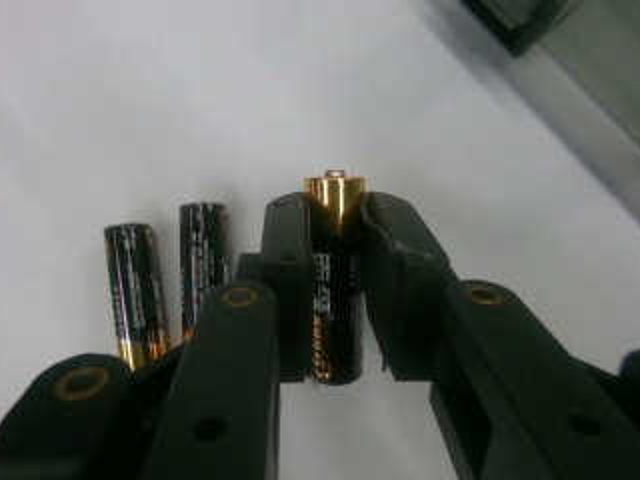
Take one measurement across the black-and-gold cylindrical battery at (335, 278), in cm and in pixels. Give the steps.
True size ≈ 5.0 cm
Edge pixels: (335, 171), (335, 383)
Size in the image = 383 − 171 = 212 px
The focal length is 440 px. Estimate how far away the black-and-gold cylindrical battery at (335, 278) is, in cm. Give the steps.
Depth = focal length × true size ÷ size in the image = 440 × 5.0 ÷ 212 = 10.4 cm
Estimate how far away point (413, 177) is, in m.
0.13
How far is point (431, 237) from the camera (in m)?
0.09
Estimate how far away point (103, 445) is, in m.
0.05
